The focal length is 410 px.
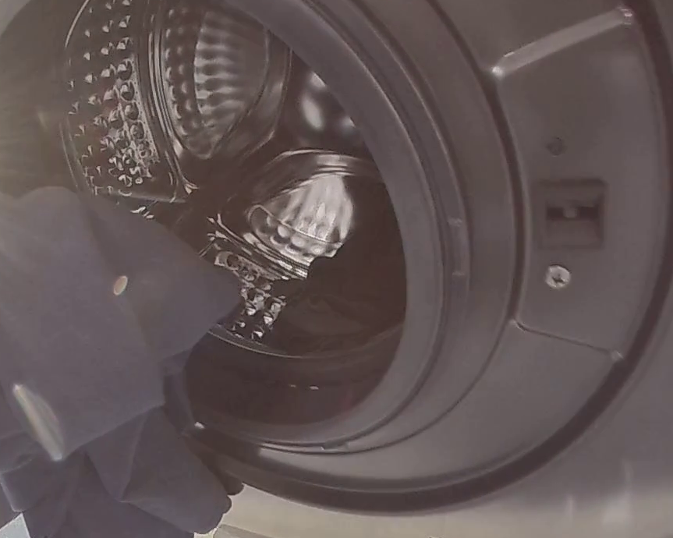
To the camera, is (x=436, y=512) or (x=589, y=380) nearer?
(x=589, y=380)

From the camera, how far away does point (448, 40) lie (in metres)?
0.111

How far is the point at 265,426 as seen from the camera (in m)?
0.272

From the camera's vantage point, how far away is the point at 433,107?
12.1 centimetres

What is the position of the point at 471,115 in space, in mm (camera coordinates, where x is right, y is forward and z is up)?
(41, 120, 45)

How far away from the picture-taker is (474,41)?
0.109 metres

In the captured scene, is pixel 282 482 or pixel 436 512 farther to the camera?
pixel 282 482

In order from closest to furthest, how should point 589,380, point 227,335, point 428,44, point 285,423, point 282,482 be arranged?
point 428,44 → point 589,380 → point 285,423 → point 282,482 → point 227,335

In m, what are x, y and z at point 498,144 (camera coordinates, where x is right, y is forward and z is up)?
(0.049, 0.122, 0.037)

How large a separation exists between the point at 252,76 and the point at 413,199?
1.175 ft

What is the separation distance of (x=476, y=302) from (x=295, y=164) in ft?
1.171

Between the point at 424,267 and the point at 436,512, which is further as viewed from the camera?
the point at 436,512

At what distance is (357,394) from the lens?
0.255m

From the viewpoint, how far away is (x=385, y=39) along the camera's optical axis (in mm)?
114

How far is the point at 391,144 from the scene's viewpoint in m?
0.130

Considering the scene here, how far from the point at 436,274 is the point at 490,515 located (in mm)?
164

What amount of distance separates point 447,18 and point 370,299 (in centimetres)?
26.1

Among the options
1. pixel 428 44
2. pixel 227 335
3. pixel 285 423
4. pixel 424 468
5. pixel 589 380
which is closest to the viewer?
pixel 428 44

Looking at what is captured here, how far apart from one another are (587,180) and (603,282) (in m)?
0.034

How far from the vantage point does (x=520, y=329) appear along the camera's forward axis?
150mm

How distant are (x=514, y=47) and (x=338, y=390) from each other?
0.223 meters

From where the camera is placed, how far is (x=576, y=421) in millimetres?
157

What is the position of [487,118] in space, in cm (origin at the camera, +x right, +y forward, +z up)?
(4.5, 11.9, 4.4)
